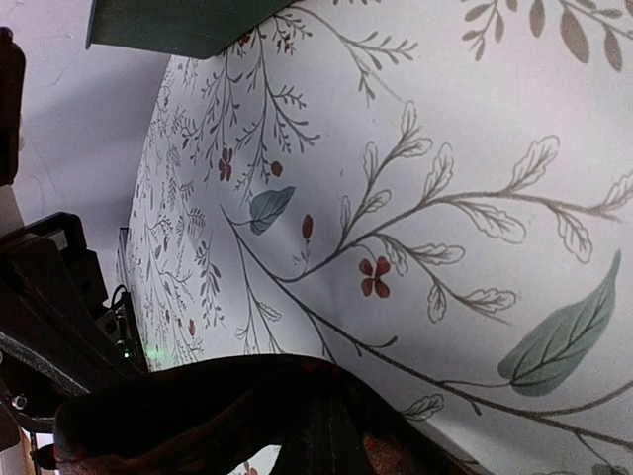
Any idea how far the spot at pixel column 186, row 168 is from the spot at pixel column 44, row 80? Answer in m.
About 0.278 m, straight-line.
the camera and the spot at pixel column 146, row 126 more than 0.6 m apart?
no
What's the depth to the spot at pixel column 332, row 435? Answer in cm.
Estimated at 7.0 cm.
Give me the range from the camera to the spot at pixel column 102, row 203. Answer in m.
0.407 m or so.
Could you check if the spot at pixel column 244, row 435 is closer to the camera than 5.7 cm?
no
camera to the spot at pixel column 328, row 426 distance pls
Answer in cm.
Close to 7.5 cm.
